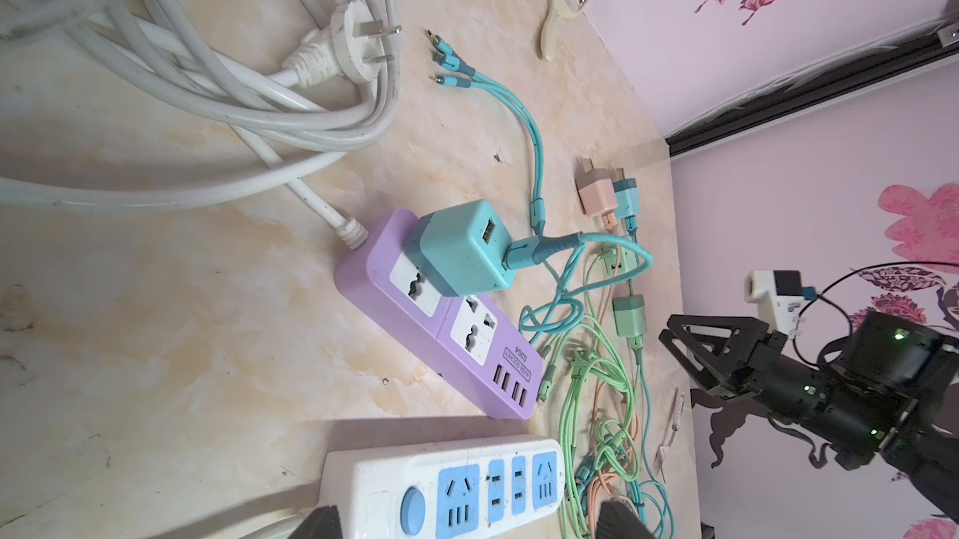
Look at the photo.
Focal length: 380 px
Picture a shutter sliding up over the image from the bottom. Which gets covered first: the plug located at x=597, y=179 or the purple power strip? the purple power strip
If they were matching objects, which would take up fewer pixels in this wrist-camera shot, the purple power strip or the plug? the plug
